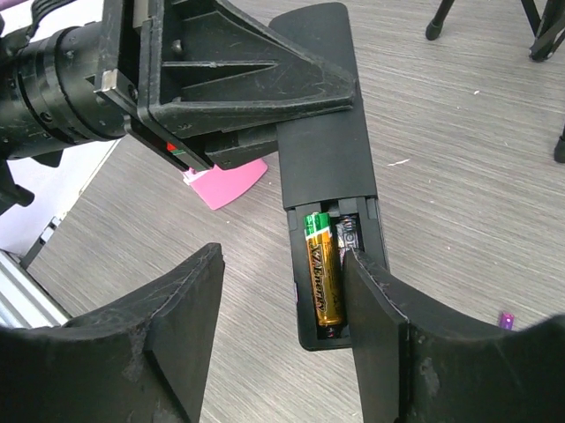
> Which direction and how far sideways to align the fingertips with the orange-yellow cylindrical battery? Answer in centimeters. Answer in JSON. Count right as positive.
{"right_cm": 1.6}
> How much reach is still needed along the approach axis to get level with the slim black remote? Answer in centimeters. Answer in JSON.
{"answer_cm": 3.5}
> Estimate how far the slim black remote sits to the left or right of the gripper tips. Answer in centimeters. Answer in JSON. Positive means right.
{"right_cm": 1.8}
